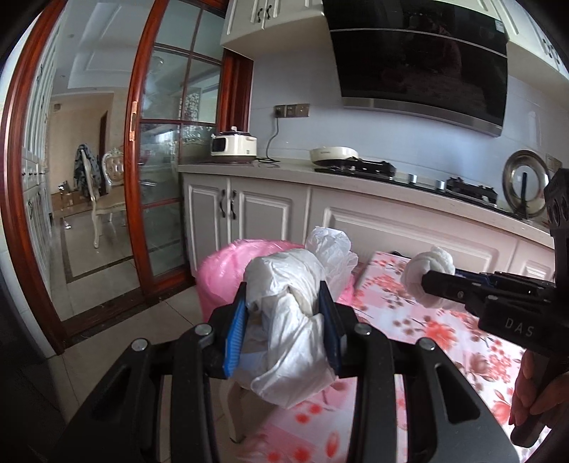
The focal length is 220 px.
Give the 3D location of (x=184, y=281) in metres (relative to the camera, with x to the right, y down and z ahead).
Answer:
(-0.681, 0.323, 1.374)

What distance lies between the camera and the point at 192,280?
4.648ft

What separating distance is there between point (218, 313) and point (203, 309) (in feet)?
0.741

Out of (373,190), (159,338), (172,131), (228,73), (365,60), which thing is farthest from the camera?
(228,73)

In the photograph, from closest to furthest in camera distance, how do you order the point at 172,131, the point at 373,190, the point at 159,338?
1. the point at 373,190
2. the point at 159,338
3. the point at 172,131

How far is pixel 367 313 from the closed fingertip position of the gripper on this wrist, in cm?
28.8

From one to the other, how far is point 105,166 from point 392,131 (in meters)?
3.441

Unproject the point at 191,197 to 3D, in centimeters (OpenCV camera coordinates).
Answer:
(-49.5, -19.9, 109.5)

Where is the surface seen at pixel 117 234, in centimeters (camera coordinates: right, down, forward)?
(-200.7, 0.7, 209.8)

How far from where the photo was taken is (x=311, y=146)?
1.258 meters

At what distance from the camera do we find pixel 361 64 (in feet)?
2.548

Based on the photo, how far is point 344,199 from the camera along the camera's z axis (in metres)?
0.669

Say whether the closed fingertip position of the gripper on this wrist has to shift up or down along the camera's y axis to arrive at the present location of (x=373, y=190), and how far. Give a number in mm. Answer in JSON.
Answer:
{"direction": "up", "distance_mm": 161}

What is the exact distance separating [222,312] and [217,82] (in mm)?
1664

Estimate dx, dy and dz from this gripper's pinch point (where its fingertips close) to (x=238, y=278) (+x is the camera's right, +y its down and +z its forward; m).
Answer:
(-0.092, 0.054, 0.303)

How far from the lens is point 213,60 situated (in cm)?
112.3

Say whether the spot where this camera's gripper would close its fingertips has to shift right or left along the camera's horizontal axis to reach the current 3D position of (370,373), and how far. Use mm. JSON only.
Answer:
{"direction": "right", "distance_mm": 26}

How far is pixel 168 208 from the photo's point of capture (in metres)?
1.240

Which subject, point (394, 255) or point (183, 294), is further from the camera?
point (183, 294)

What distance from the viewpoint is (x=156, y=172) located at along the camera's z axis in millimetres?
1109

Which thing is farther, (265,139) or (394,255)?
(265,139)

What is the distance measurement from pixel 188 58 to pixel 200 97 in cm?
30.7

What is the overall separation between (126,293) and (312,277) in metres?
1.571

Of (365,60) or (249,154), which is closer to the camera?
(365,60)

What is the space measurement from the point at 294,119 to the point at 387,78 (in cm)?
65.1

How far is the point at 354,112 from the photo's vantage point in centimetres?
105.7

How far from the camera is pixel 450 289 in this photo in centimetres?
12.0
